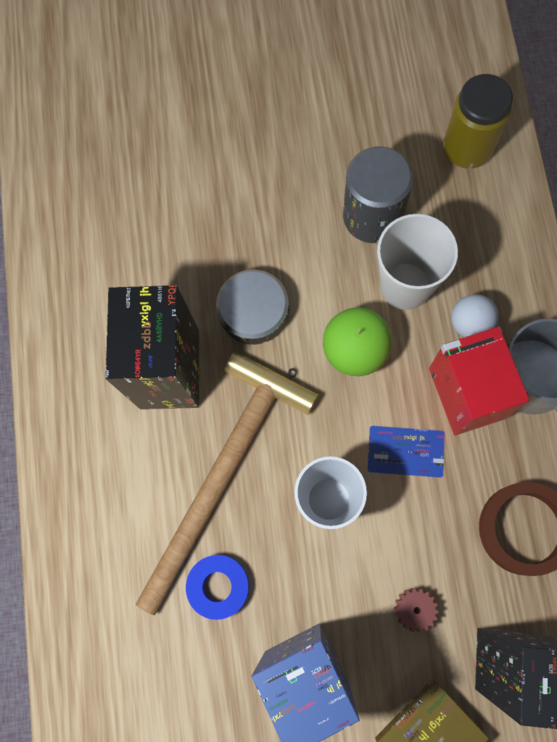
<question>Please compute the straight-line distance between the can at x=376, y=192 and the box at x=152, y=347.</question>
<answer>11.9 inches</answer>
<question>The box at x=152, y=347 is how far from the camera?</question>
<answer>31.3 inches</answer>
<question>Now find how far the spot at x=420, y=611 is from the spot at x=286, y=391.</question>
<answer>11.1 inches</answer>
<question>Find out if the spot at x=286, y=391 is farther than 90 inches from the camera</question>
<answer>Nope</answer>
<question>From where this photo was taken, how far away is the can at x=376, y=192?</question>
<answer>34.7 inches</answer>
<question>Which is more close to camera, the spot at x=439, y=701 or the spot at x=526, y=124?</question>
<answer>The spot at x=439, y=701</answer>
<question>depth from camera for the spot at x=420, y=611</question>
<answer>34.0 inches</answer>
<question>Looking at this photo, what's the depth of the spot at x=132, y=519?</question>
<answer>36.2 inches</answer>
